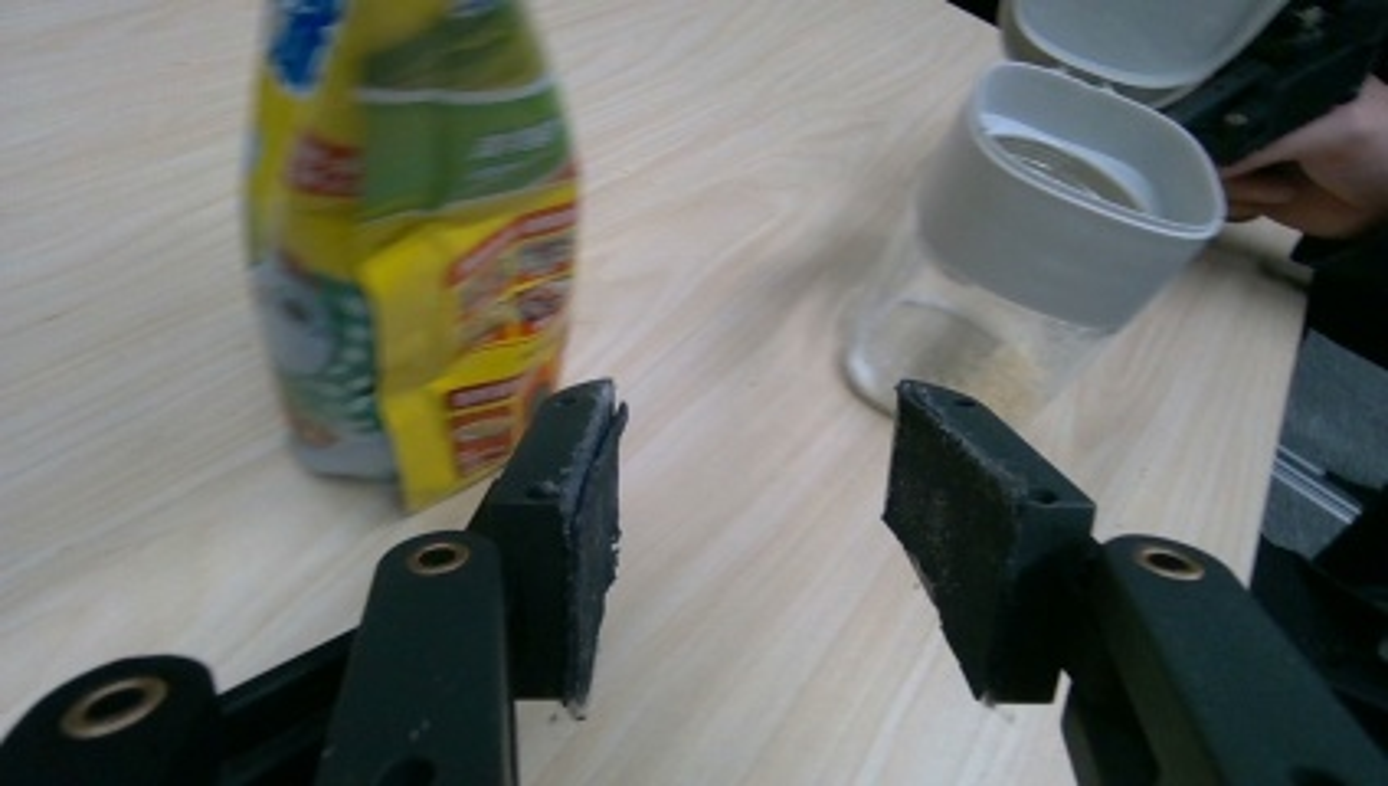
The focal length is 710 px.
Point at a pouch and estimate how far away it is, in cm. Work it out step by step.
Pixel: (407, 247)
Opposite edges: (247, 255), (574, 255)
Size in pixels = 574 − 247 = 327 px
Physical size ≈ 6.5 cm
Distance = focal length × physical size / size in pixels = 710 × 6.5 / 327 = 14.1 cm
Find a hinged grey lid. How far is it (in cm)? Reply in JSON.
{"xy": [1052, 214], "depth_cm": 18.4}
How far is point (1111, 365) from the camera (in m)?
0.31
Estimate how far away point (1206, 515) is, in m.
0.26
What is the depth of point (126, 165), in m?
0.26
